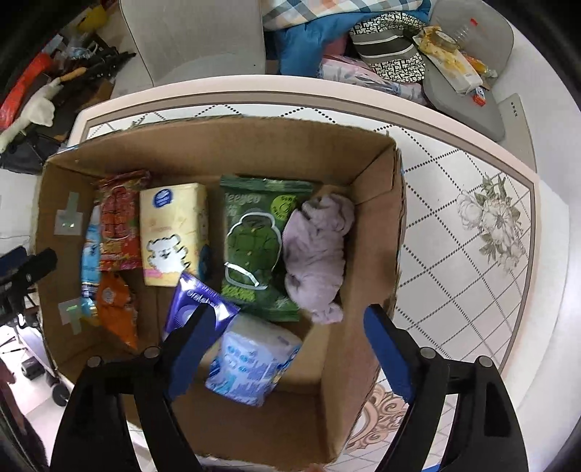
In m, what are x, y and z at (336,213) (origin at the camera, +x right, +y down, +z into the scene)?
(0.039, -0.026, 0.175)

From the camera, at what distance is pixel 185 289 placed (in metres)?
0.182

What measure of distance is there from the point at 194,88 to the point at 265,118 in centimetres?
20.2

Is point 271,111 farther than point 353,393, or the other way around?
point 271,111

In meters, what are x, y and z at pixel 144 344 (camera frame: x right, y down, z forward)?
(-0.188, 0.129, 0.228)

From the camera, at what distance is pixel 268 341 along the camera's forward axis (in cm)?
16.8

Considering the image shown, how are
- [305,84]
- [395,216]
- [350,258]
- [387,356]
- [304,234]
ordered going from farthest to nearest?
[305,84] > [350,258] > [304,234] > [395,216] > [387,356]

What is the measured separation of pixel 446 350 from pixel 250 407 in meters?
0.264

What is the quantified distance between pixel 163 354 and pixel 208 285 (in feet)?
0.520

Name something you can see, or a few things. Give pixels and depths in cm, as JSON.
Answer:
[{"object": "open brown cardboard box", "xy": [364, 390], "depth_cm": 11.8}, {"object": "green pack", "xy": [260, 247], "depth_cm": 17.1}]

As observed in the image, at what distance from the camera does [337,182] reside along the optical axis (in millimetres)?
201

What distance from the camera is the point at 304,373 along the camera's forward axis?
0.224 meters

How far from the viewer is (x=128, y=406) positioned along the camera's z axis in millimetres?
140

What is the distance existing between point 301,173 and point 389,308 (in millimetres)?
133

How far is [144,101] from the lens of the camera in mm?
221

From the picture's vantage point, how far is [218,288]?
0.222 metres

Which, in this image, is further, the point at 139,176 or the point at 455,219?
the point at 455,219

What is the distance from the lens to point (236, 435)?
14.8 cm
